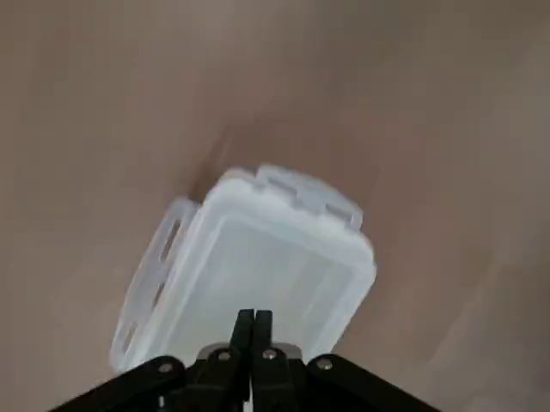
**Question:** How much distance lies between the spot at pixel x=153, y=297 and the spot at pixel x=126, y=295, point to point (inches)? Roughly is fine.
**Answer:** 5

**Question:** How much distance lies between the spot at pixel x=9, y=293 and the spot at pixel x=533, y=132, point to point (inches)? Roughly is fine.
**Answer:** 24

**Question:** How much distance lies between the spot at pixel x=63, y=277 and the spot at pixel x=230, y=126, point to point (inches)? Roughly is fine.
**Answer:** 10

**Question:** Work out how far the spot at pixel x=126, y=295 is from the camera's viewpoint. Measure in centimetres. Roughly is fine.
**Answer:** 38

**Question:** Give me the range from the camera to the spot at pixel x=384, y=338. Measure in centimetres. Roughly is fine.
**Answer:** 44

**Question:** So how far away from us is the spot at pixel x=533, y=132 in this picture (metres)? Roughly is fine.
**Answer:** 0.38

